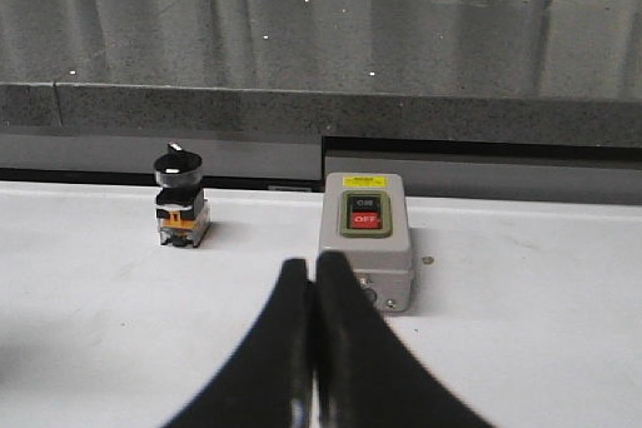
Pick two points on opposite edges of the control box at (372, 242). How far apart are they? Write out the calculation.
Actual size ~ 5.6 cm
Endpoints: (319, 242), (409, 242)
Apparent size = 409 - 319 = 90 px
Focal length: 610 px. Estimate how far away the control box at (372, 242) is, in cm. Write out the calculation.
Distance = focal length * actual size / apparent size = 610 * 5.6 / 90 = 38.0 cm
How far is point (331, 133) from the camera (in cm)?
50.4
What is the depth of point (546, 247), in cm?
46.0
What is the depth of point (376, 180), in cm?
44.7
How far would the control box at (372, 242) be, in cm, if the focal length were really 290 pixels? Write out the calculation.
Distance = focal length * actual size / apparent size = 290 * 5.6 / 90 = 18.0 cm
